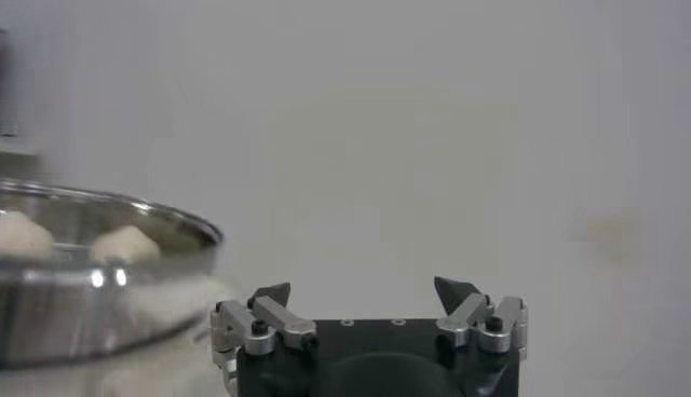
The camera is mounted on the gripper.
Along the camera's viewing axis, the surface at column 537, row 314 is 51.9 cm out.
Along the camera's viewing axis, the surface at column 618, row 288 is 48.9 cm out.
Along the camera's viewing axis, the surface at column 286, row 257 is 63.9 cm out.
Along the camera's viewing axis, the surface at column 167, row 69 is 74.6 cm out.
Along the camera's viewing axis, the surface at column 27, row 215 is 42.7 cm out.
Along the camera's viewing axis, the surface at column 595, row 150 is 50.0 cm out.
